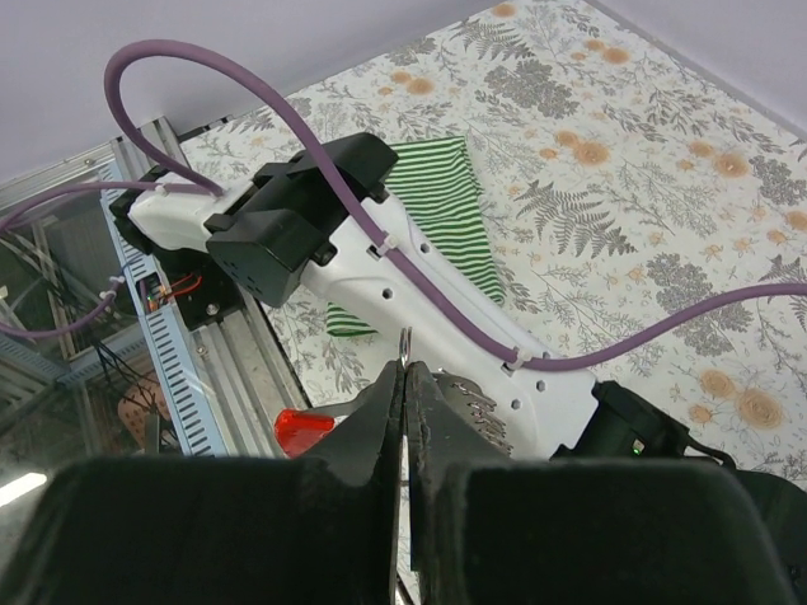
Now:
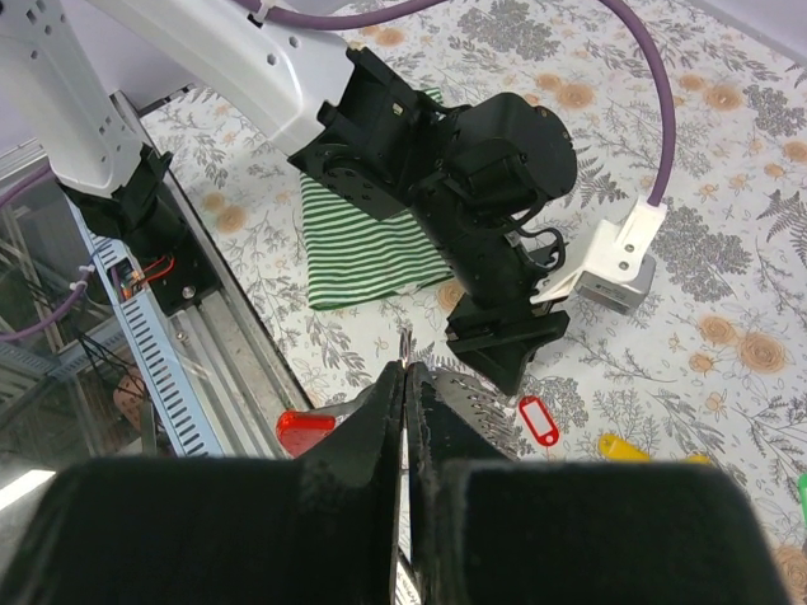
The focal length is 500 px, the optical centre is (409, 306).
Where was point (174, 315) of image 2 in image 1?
[196, 330]
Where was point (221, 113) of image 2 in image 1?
[257, 144]
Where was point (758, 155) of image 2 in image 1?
[761, 221]
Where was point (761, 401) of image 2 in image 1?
[758, 455]
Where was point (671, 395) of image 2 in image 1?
hidden
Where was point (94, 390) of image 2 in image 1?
[100, 400]
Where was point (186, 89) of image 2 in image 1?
[225, 120]
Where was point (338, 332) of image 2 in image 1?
[352, 358]
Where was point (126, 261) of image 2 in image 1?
[155, 275]
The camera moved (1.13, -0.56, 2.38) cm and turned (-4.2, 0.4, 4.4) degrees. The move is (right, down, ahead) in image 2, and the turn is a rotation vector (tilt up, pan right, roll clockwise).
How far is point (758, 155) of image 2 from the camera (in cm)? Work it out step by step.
Same point in image 1: (761, 221)
Lens distortion: small
Corrected for the turn = (761, 221) rotated by (4.2, -0.4, -4.4) degrees = (753, 156)
Disparity in x = 753 − 758 = -5 px, too small to triangulate
Depth ≈ 54.9 cm
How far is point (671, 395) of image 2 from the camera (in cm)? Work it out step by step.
Same point in image 1: hidden, so can't triangulate
Depth ≈ 44.8 cm
